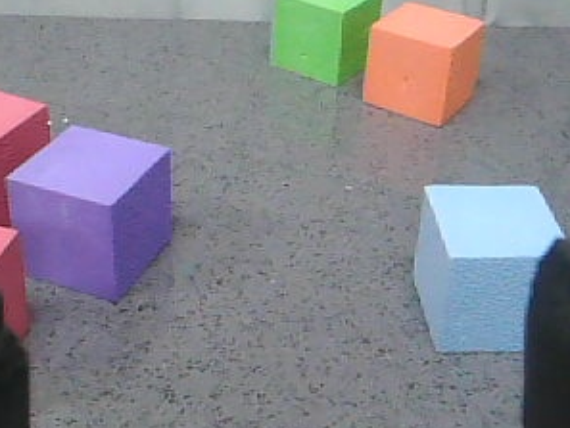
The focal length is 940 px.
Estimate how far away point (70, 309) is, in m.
0.474
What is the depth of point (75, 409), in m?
0.418
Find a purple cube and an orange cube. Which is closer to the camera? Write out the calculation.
Purple cube: pixel (93, 194), depth ≈ 45.6 cm
Orange cube: pixel (425, 50), depth ≈ 63.0 cm
Compare the depths: 45.6 < 63.0
Closer: purple cube
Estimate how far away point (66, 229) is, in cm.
46.5
